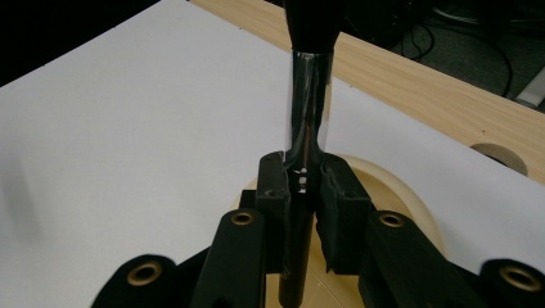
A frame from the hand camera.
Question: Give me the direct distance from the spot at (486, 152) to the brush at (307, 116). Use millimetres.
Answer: 250

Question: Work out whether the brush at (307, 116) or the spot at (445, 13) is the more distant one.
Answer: spot at (445, 13)

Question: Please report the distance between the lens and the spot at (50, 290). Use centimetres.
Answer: 22.8

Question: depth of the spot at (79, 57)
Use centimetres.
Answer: 43.4

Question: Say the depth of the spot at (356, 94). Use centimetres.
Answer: 29.2

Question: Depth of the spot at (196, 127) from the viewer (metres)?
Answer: 0.303

